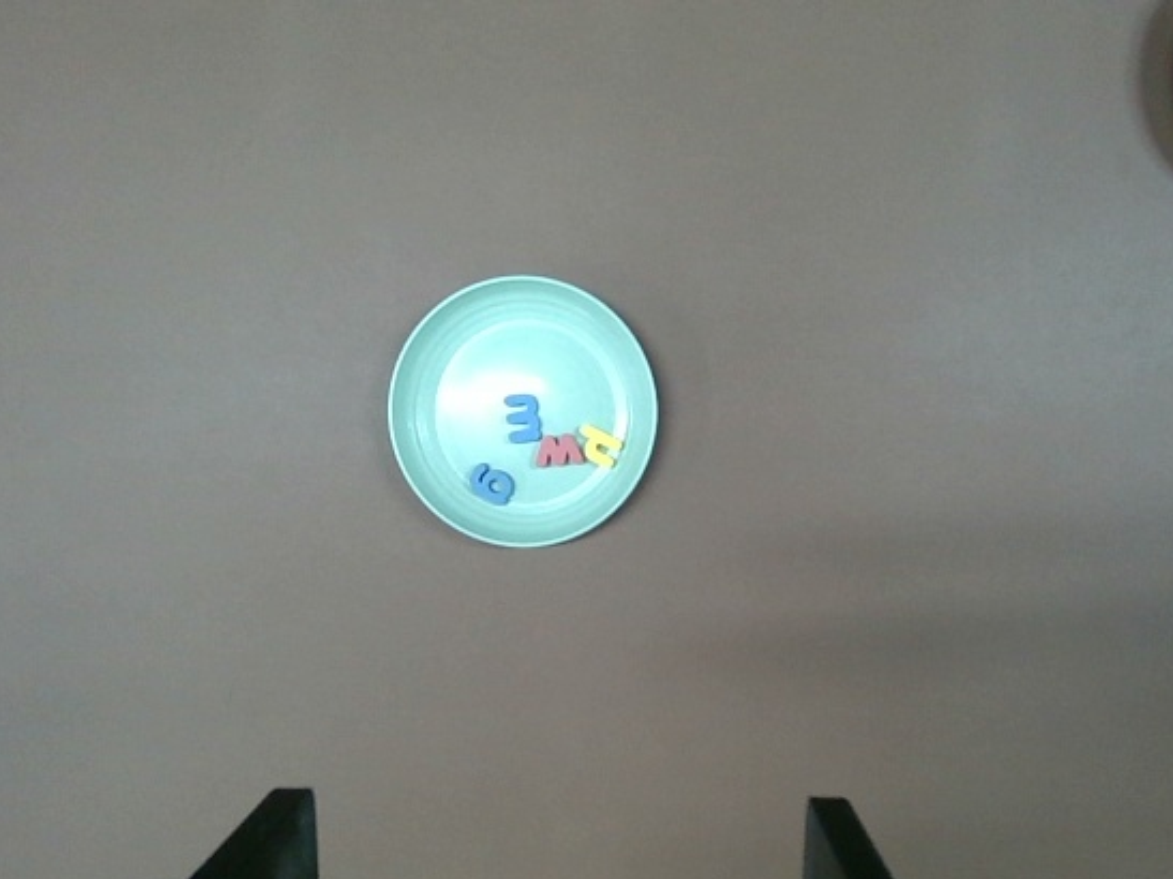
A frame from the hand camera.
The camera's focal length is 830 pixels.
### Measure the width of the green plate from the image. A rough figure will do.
20 cm.

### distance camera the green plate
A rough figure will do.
63 cm.

